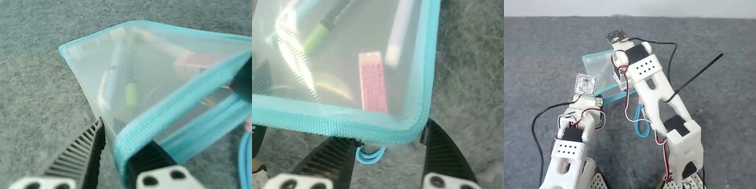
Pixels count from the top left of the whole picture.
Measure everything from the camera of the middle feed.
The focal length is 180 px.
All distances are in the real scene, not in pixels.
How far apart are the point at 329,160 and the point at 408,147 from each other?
0.162 metres

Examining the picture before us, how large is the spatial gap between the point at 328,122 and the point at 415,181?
19.2 cm

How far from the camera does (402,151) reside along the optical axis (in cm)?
23.8

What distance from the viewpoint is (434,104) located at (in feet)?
0.708

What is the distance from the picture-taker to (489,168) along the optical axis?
0.244 metres

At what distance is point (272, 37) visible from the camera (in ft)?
0.589

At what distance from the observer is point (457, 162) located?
0.088 m

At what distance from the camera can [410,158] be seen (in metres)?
0.241

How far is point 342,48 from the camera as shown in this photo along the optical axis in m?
0.180

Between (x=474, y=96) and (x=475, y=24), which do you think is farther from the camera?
(x=474, y=96)

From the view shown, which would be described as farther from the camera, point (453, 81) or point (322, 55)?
point (453, 81)

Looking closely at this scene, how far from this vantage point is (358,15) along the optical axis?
0.588 ft

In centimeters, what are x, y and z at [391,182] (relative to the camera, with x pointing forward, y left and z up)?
(25.4, -1.3, -12.5)

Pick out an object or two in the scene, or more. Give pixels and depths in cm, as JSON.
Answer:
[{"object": "pink eraser", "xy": [373, 81], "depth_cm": 17.5}]

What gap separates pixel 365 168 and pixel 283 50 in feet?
0.586

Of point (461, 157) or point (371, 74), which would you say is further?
point (371, 74)

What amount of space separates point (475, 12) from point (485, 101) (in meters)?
0.102

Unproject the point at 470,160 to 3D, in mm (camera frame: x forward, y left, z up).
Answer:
(242, -119, -90)
